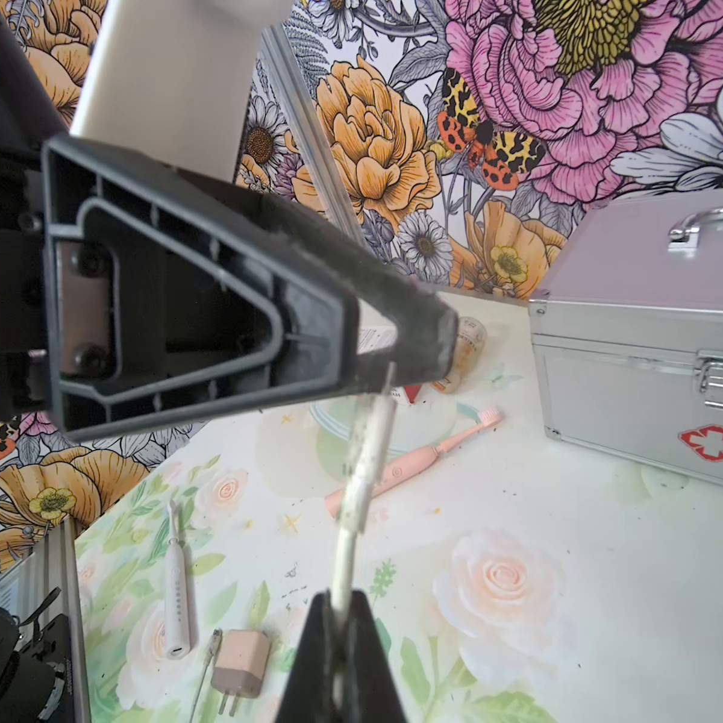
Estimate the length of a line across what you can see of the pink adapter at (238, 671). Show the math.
Real size ≈ 4.5 cm
Opposite edges: (215, 667), (263, 677)
Size in pixels = √((263 − 215)² + (677 − 667)²) = 49 px
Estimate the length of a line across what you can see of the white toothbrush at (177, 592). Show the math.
Real size ≈ 19.5 cm
Opposite edges: (177, 510), (177, 658)
Size in pixels = 658 − 510 = 148 px
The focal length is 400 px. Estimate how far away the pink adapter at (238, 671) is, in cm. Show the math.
Distance = focal length × real size ÷ size in pixels = 400 × 4.5 ÷ 49 = 36.7 cm
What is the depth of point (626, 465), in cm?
37.2
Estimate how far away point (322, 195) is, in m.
0.806
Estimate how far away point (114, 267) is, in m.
0.093
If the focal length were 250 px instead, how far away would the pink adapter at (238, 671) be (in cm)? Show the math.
Distance = focal length × real size ÷ size in pixels = 250 × 4.5 ÷ 49 = 23.0 cm
